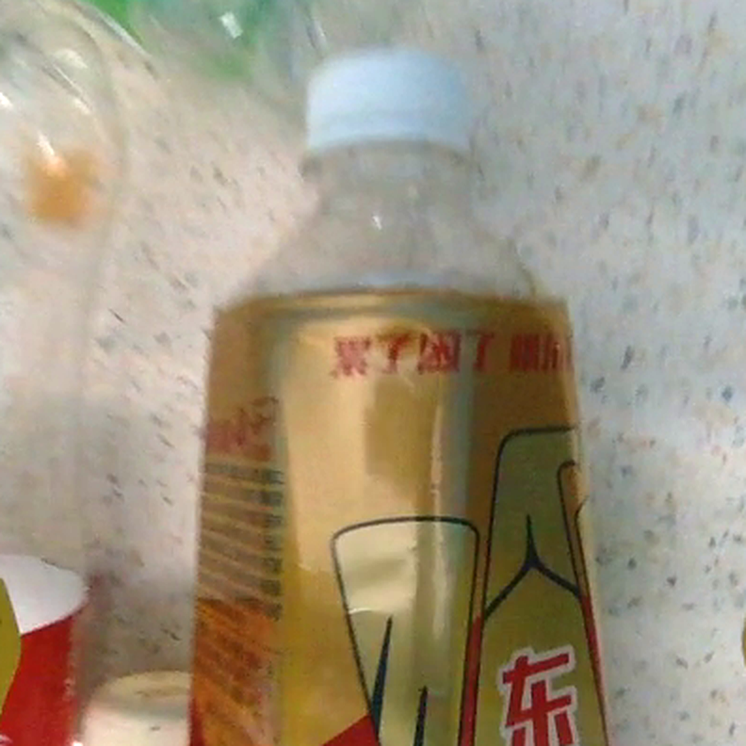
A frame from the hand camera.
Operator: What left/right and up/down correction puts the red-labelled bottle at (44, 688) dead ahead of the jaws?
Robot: 65 mm left, then 53 mm down.
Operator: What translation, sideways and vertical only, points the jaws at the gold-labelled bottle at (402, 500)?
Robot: 3 mm right, then 8 mm up.
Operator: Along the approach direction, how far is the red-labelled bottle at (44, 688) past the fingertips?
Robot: 30 mm.
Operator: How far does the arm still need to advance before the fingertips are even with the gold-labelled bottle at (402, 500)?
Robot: 12 mm.
